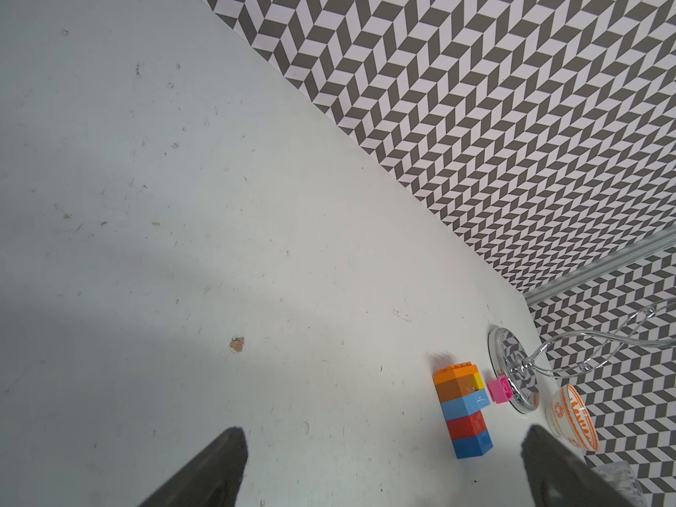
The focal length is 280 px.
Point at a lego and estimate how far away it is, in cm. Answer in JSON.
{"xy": [473, 446], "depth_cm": 31.6}
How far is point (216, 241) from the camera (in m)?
0.227
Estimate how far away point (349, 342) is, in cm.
28.2
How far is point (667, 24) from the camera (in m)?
0.405
